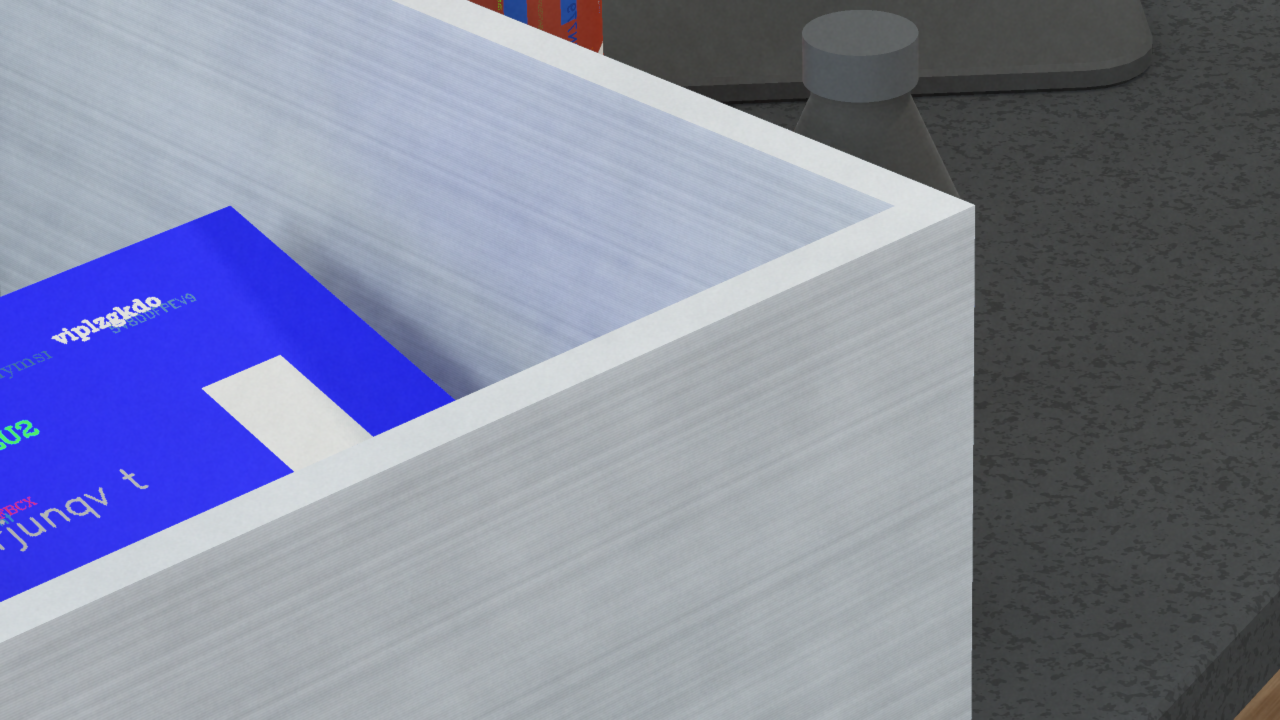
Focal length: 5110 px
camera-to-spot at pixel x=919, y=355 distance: 4.0 ft.
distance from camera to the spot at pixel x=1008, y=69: 5.6 ft.
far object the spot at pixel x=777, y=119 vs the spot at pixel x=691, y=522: The spot at pixel x=777, y=119.
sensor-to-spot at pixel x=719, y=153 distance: 4.2 ft.
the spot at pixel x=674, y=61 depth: 5.6 ft.
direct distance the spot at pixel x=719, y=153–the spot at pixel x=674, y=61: 1.4 ft.
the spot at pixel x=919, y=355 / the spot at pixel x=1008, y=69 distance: 1.6 ft.
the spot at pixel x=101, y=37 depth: 4.8 ft.
